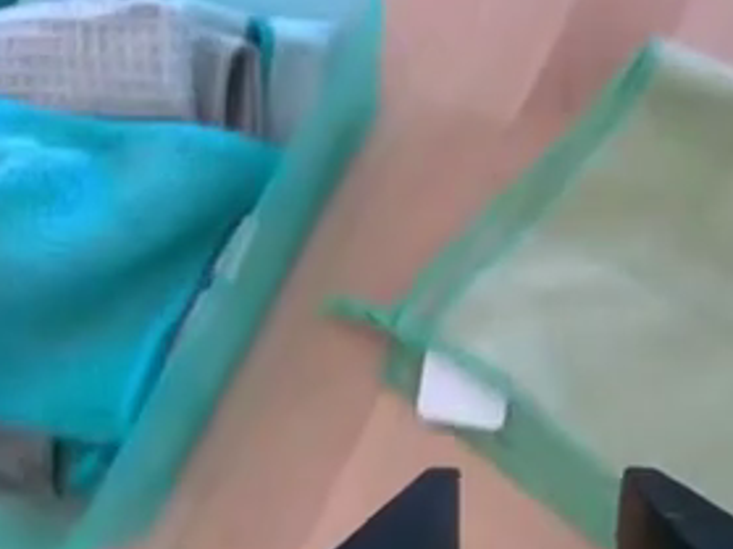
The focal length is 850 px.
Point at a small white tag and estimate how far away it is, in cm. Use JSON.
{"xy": [458, 403], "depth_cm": 34.9}
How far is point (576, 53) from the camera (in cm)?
39.2
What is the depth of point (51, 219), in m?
0.314
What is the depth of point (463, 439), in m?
0.347
